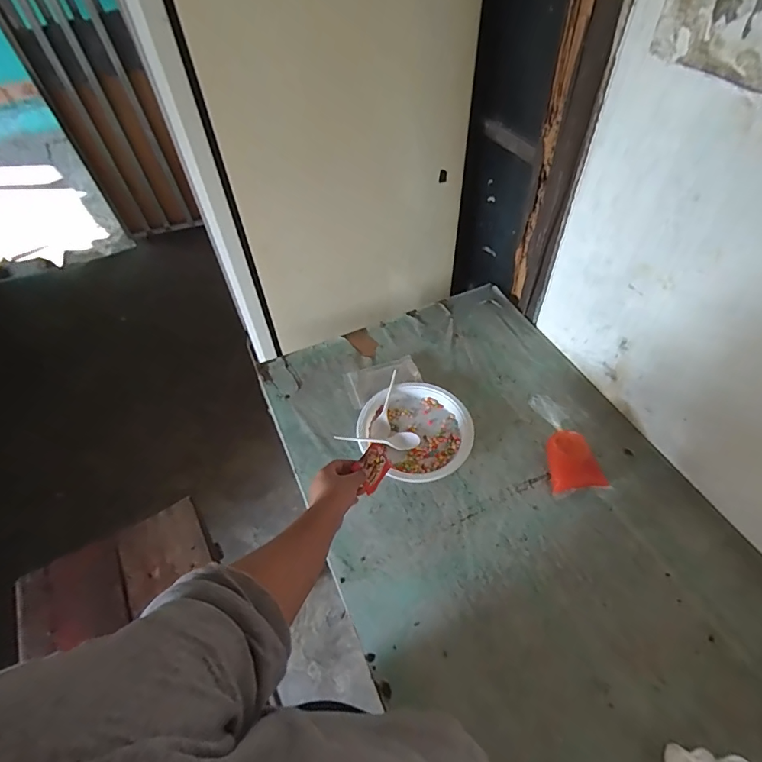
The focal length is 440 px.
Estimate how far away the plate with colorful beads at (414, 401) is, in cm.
82.3
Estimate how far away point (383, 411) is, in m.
0.845
